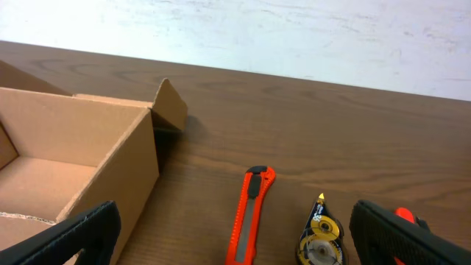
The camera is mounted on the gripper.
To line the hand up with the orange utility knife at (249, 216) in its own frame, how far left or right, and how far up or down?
right 2 centimetres, then down 12 centimetres
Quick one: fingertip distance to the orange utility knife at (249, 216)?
18 centimetres
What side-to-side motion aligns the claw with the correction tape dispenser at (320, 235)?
right 9 centimetres
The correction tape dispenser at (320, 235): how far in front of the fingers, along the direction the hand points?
10 centimetres
